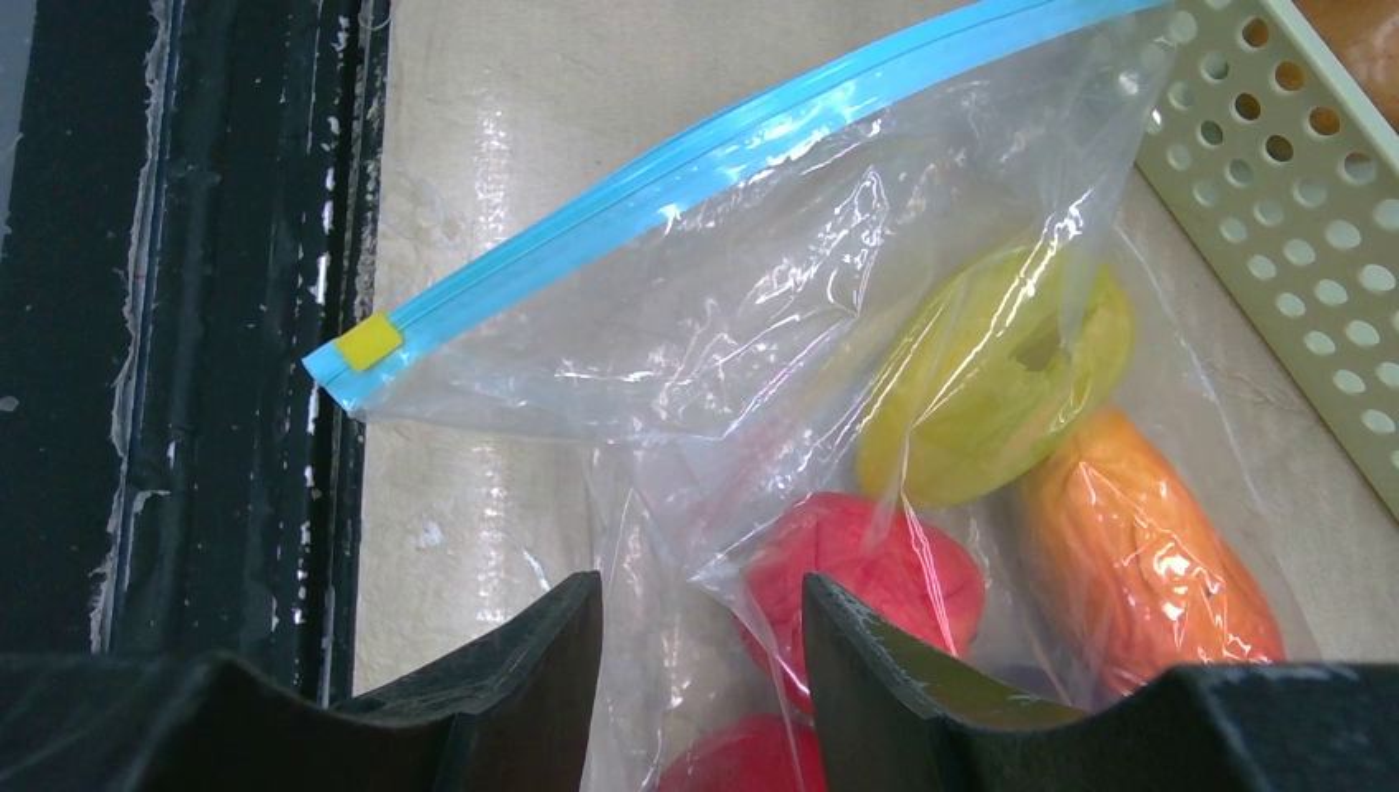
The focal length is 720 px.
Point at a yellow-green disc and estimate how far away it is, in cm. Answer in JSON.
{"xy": [998, 372], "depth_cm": 19.4}
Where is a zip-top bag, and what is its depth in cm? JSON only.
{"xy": [743, 330], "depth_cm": 24.8}
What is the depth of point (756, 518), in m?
0.239
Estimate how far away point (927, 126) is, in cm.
24.3
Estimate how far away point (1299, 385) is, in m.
0.243
